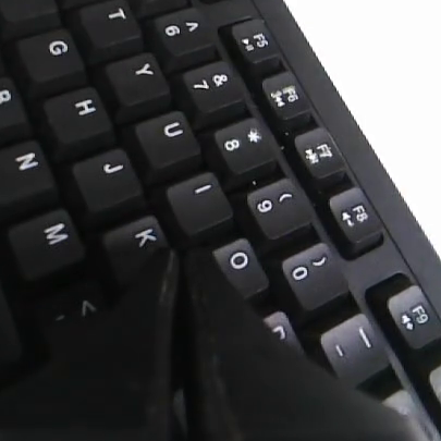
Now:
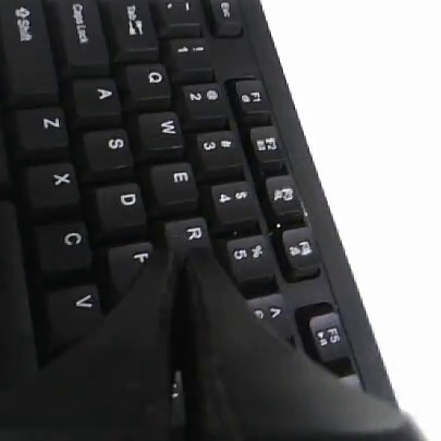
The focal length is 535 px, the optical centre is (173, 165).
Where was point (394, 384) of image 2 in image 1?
[351, 107]
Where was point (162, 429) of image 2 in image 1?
on the gripper
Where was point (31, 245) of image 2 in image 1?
out of view
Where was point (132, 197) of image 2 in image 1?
out of view
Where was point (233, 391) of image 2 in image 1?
on the gripper
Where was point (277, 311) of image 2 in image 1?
[195, 23]
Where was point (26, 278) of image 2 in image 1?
out of view
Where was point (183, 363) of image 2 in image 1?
on the gripper
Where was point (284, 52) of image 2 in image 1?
out of view
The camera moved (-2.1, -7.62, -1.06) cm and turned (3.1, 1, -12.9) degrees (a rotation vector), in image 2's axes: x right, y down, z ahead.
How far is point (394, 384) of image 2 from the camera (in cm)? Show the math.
In image 1: (351, 107)
Lens distortion: small
Corrected for the turn = (351, 107) rotated by (-3.1, -1, 12.9) degrees = (345, 176)
Shift in y = 176 - 384 = -208 px
Pixels from centre = 176 - 165 = 11 px
Depth = (focal length * move down - pixels from centre * move ahead) / shift = (535 * (-7.62) - 11 * (-1.06)) / (-208) = (-4076.7 - (-11.66)) / (-208) = -4065.04 / (-208) = 19.5 cm
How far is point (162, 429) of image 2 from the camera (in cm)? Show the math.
In image 1: it moves with the camera, so can't triangulate
Depth by eye ~ 5.1 cm
